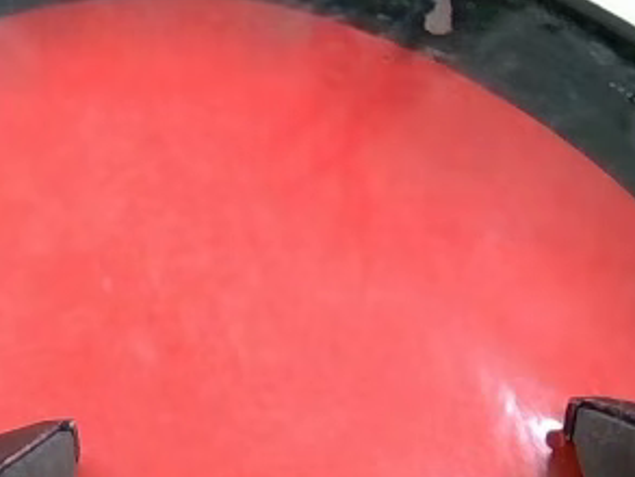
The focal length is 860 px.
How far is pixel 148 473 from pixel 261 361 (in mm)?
22

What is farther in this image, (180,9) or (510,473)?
(180,9)

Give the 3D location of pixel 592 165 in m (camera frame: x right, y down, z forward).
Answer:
(0.041, -0.010, 0.134)

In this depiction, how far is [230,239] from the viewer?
0.428 ft

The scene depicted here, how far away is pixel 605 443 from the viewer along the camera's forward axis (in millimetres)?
99

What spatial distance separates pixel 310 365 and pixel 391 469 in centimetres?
1.8

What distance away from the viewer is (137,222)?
0.434ft

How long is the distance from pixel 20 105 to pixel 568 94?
0.09 metres

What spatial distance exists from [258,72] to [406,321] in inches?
2.06

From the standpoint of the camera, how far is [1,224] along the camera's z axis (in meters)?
0.13

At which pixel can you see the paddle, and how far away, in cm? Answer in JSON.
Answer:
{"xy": [176, 367], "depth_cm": 11.9}

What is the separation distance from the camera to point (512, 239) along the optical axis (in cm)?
12.8

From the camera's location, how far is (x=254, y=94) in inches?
5.72

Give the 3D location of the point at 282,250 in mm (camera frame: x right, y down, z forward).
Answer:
(-5, 2, 129)

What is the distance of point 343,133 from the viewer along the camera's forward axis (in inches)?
5.52

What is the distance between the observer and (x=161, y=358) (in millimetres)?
119
